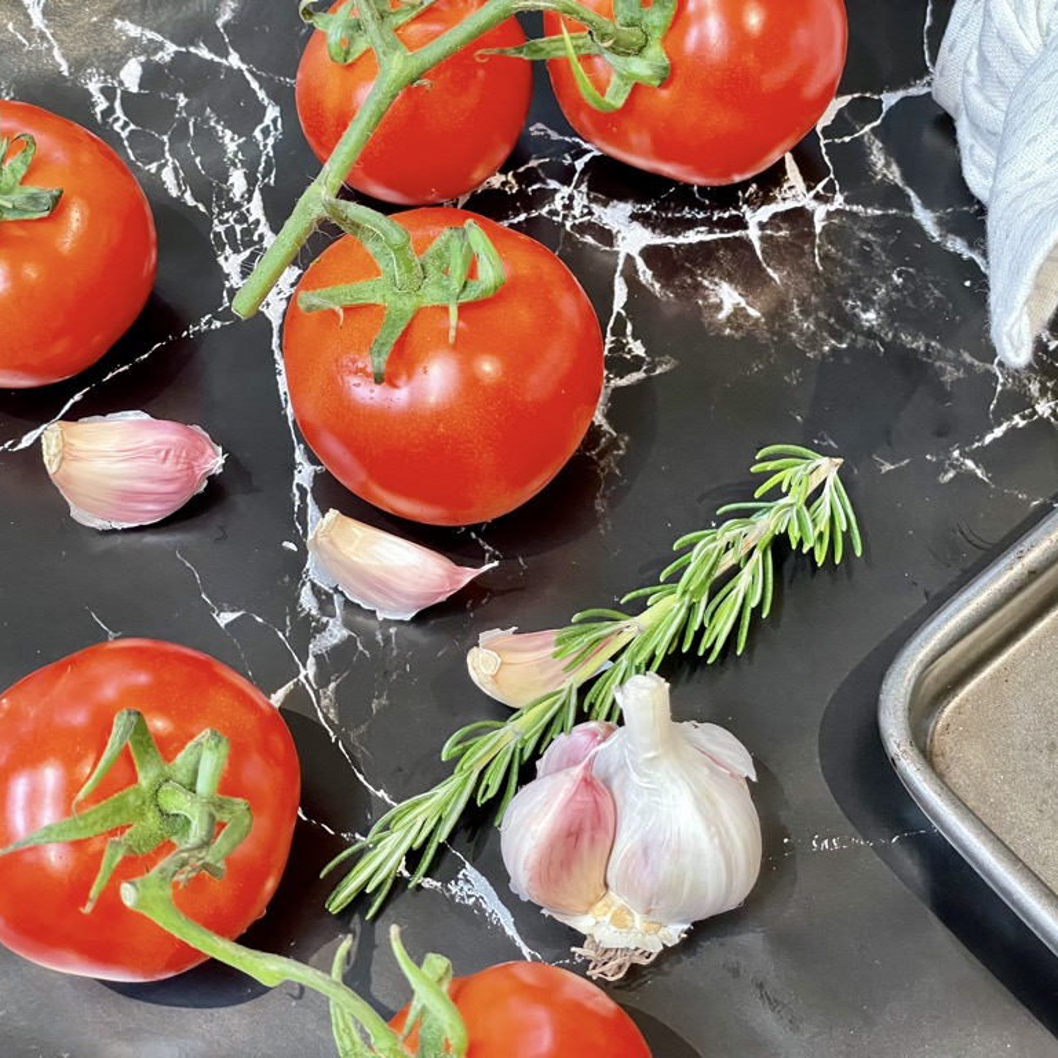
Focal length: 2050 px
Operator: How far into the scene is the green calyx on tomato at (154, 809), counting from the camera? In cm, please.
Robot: 38 cm
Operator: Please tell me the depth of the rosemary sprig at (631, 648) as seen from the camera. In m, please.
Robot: 0.44 m
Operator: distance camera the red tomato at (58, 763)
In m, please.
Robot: 0.39 m
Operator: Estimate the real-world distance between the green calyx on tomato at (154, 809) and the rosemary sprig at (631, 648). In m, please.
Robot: 0.11 m
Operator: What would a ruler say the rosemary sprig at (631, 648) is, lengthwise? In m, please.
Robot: 0.14 m
